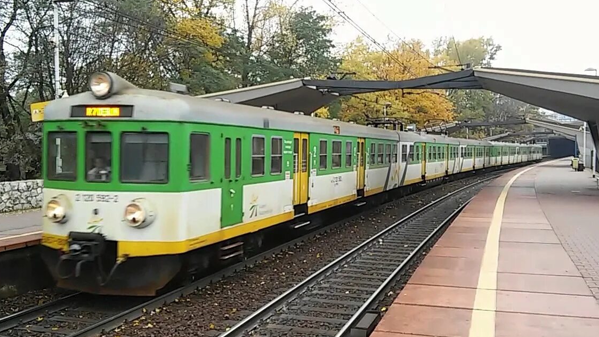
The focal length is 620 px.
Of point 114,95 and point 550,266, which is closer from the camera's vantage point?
point 114,95

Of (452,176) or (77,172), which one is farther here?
(452,176)

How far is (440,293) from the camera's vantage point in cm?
808

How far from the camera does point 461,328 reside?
6507 mm

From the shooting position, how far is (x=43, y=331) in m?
7.31

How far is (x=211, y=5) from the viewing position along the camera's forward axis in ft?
117

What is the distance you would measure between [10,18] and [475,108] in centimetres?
6484

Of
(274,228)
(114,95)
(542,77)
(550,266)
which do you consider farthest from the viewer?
(542,77)

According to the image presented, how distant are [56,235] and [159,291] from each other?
5.23ft

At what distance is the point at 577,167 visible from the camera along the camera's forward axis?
2045 inches

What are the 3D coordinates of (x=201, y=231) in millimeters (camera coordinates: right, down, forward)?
(-1353, 873, 8643)

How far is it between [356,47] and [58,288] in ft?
146

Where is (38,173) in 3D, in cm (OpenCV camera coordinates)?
(-892, 15, 2133)

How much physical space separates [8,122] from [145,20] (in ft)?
25.8

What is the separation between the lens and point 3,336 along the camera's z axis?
7186 mm

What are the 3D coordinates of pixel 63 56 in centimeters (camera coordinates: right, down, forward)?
(-860, -407, 2272)

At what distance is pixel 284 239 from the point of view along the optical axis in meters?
14.0

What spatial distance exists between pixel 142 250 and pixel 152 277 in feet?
1.38

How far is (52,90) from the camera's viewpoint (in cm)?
2263

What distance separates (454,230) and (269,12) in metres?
27.3

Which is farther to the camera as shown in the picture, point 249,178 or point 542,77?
point 542,77

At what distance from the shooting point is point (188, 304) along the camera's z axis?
8.44 meters

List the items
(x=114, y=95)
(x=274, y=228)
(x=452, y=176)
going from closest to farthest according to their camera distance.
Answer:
(x=114, y=95)
(x=274, y=228)
(x=452, y=176)
